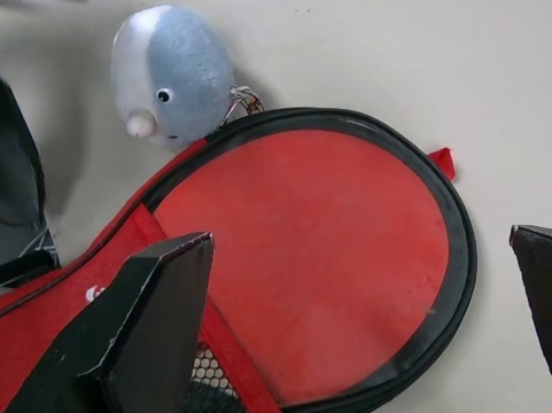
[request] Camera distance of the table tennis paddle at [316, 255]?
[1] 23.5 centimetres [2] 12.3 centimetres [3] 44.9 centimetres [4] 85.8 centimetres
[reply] 1
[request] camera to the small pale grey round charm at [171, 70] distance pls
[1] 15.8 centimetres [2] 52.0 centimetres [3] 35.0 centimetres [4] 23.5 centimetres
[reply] 4
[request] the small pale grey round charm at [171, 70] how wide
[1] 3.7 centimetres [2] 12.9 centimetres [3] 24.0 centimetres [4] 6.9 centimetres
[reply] 4
